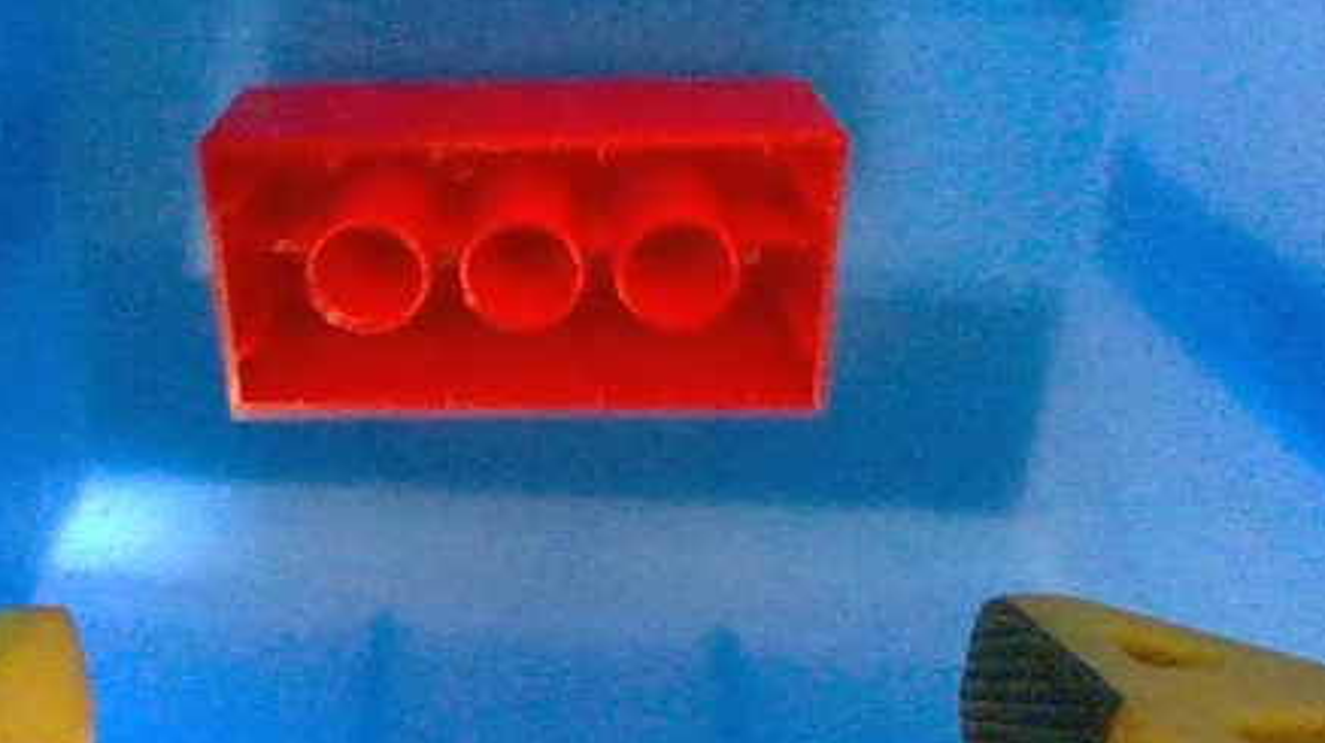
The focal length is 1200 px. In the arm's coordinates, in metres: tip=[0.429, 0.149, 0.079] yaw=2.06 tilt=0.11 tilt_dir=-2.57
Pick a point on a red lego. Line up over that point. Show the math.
Red lego: at (598, 244)
Going straight down, the gripper lands at: (526, 438)
Error right in the picture ≈ 0.008 m
Error up in the picture ≈ 0.021 m
Picture right, in the arm's axes = (cos(yaw), sin(yaw)) = (cos(2.06), sin(2.06)) = (-0.470, 0.883)
Picture up, in the arm's axes = (-sin(yaw), cos(yaw)) = (-0.883, -0.470)
Move = error right × picture right + error up × picture up = 0.008 × (-0.470, 0.883) + 0.021 × (-0.883, -0.470) = (-0.022, -0.003) m
New position = tip + move = (0.429, 0.149) + (-0.022, -0.003) = (0.407, 0.146) m
Distance to move = √((-0.022)² + (-0.003)²) = 0.022 m
Lined up before the move (within 0.02 m)? 0.022 ≥ 0.02, so no
